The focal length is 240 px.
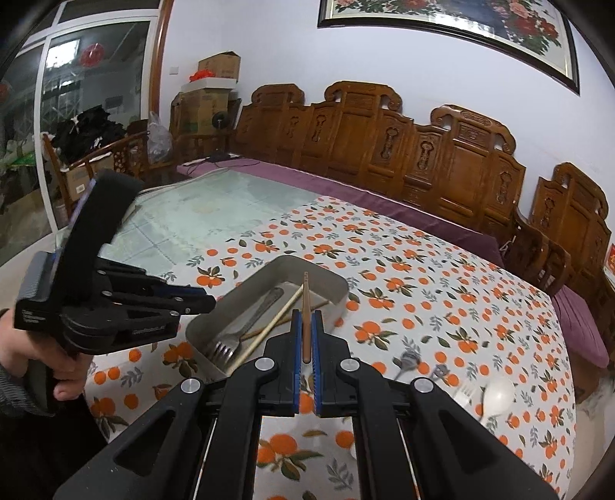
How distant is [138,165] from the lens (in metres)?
1.116

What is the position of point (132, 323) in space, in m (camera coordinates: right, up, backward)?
(-0.099, -0.036, -0.104)

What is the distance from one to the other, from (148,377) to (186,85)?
2.242m

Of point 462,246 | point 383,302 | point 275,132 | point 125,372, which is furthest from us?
point 275,132

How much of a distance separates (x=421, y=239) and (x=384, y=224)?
0.115 meters

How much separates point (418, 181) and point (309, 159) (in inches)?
28.16

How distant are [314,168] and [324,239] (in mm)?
1083

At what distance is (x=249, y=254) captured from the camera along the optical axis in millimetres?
452

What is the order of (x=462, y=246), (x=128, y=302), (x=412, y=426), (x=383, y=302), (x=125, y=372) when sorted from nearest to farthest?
(x=412, y=426)
(x=128, y=302)
(x=125, y=372)
(x=383, y=302)
(x=462, y=246)

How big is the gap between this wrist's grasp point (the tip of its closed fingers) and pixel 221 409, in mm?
78

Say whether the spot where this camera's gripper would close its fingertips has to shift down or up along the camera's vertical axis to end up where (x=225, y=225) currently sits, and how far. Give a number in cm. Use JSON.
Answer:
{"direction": "up", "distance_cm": 12.0}

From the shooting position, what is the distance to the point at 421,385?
64mm

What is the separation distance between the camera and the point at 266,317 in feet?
1.068

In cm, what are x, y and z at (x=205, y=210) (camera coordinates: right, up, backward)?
(-28.4, 14.0, -61.7)

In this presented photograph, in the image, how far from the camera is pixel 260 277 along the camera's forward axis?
339 millimetres

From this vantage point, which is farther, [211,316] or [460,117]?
[460,117]

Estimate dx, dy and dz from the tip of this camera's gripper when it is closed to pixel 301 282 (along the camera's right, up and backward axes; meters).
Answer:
(-0.009, 0.000, -0.253)

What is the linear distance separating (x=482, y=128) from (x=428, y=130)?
0.328m

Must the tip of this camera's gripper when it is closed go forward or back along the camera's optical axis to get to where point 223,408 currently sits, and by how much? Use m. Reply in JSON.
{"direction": "back", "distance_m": 0.073}

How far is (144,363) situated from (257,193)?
24.78 inches

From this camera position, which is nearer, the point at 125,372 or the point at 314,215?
the point at 125,372

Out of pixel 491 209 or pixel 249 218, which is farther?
pixel 491 209

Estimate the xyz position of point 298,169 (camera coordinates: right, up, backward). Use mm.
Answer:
(-55, 617, -1534)

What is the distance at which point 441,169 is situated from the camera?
1062 millimetres

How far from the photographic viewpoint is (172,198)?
67.0cm

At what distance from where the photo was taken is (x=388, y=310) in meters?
0.362

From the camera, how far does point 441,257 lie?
52.3 centimetres
